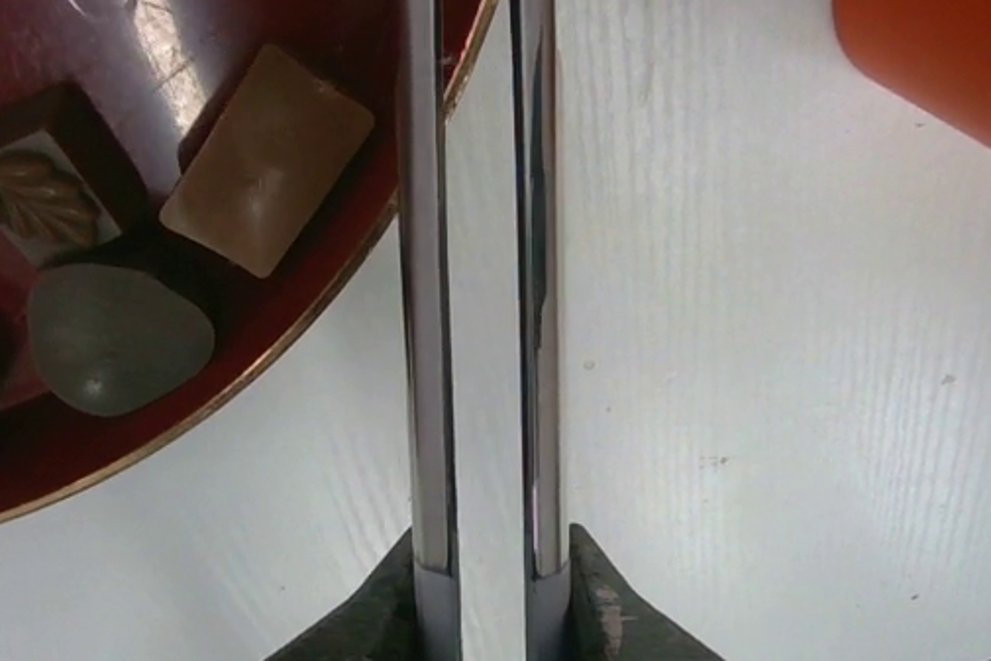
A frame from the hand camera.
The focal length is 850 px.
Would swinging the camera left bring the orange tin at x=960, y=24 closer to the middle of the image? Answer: No
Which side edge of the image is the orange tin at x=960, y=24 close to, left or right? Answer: Right
